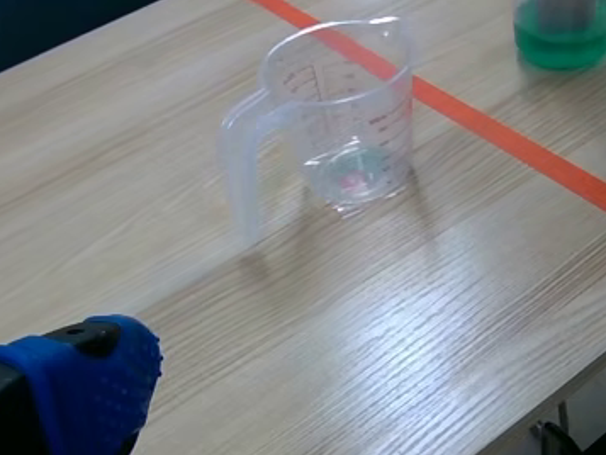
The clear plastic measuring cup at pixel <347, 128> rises eight centimetres from the tabletop.
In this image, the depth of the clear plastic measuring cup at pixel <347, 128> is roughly thirty-eight centimetres.
